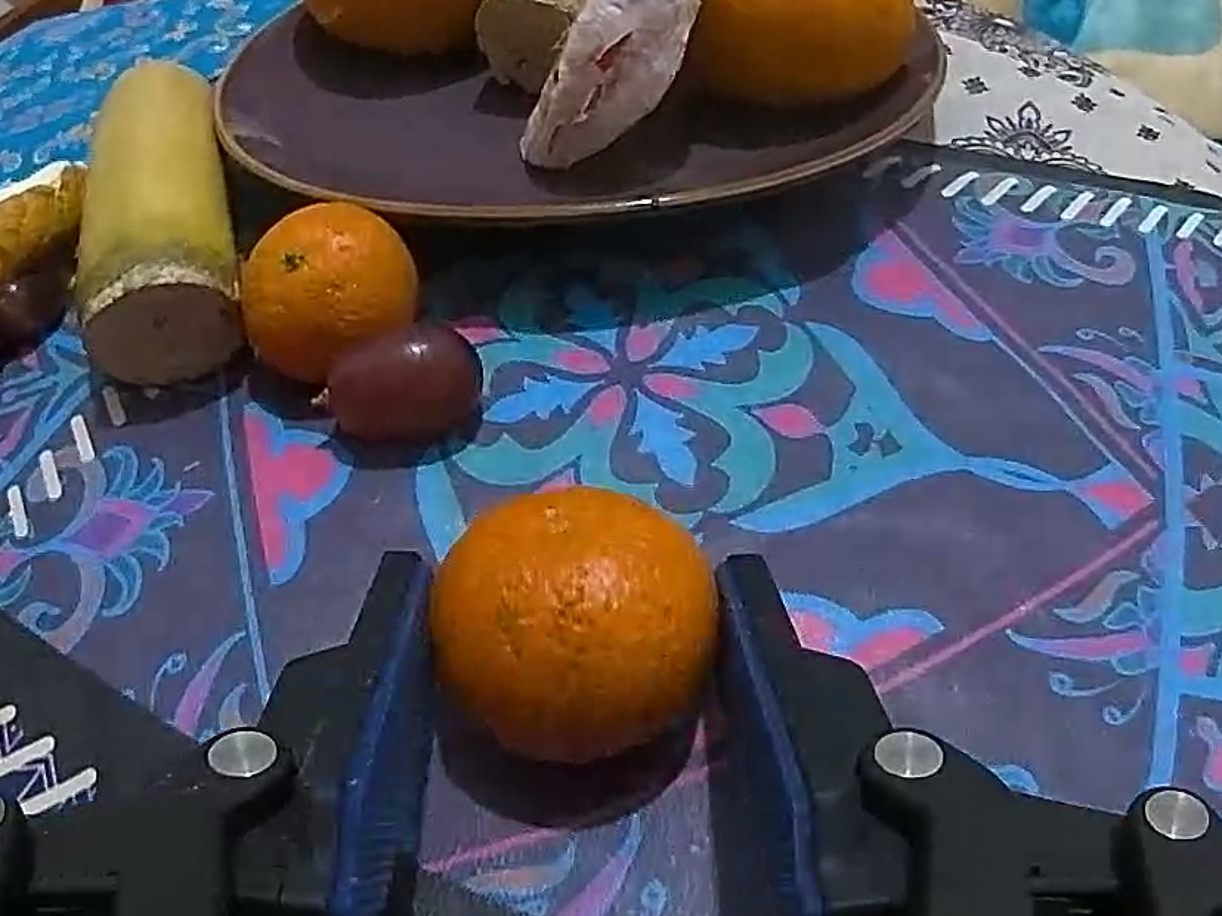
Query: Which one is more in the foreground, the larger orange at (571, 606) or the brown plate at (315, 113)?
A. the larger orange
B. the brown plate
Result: A
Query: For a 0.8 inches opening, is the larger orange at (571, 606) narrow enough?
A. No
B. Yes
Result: A
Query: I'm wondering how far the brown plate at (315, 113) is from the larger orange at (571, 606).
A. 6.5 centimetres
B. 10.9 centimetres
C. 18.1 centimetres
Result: C
